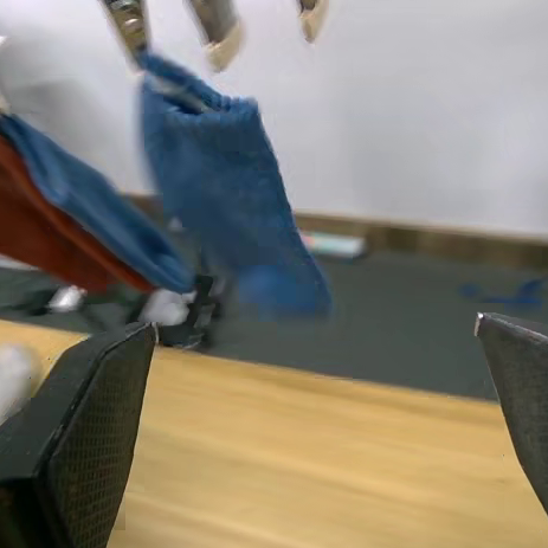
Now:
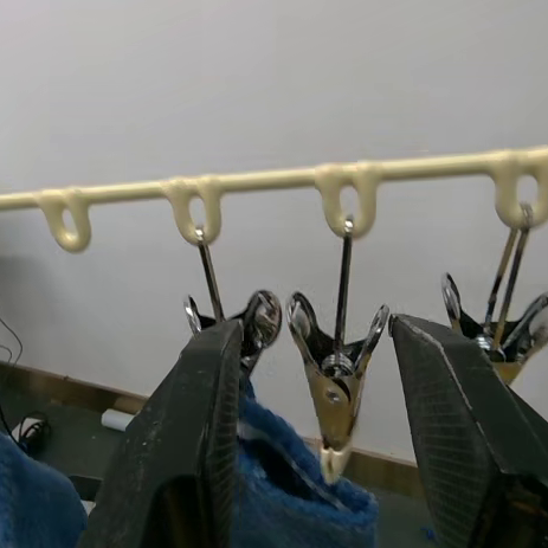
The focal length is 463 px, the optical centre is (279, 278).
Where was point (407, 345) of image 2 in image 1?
on the gripper
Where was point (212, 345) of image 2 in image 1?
on the gripper
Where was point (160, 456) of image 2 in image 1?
on the gripper
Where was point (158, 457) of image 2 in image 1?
on the gripper
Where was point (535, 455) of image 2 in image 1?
on the gripper
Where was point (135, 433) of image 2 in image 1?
on the gripper
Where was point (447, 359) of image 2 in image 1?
on the gripper
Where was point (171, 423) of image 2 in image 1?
on the gripper
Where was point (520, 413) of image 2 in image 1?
on the gripper
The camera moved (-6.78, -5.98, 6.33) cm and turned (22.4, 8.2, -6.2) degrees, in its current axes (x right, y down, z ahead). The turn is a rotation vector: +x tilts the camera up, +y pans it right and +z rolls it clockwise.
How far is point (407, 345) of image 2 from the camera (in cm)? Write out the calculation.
Same point in image 1: it moves with the camera, so can't triangulate
Depth by eye ≈ 9.8 cm
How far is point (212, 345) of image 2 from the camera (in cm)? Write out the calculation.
Same point in image 1: it moves with the camera, so can't triangulate
Depth by eye ≈ 8.4 cm
